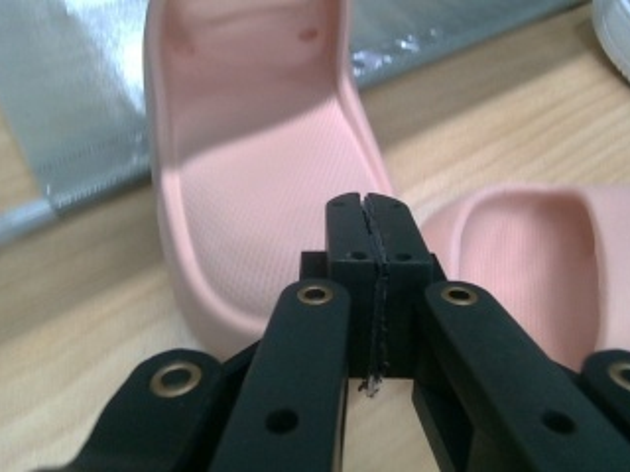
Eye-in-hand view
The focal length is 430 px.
Prompt: Next: the spot at pixel (569, 309) or the spot at pixel (42, 238), which is closer to the camera? Reply in plain English.
Response: Closer: the spot at pixel (569, 309)

Prompt: What is the distance between the camera and the spot at pixel (65, 327)? Reply in plain English.
Response: About 16.9 cm from the camera.

Prompt: How far off is the spot at pixel (125, 105) from whoever took this picture? Reply in plain English.
Response: Roughly 22.8 cm.

Prompt: I need the actual distance from the spot at pixel (125, 105) to the spot at pixel (406, 42), not the on-screen one. Reply in plain English.
Response: ~17.5 cm

Prompt: whats closer to the camera the spot at pixel (28, 56) or the spot at pixel (243, 146)
Reply in plain English.
Response: The spot at pixel (243, 146) is the nearer one.

Prompt: Can you tell how far the spot at pixel (406, 42) is from the camera? Reply in plain English.
Response: The camera is 27.4 cm from the spot at pixel (406, 42).

Prompt: What distance is there between the spot at pixel (569, 309) and the spot at pixel (243, 146)? Reply in plain English.
Response: I get 15.2 cm.

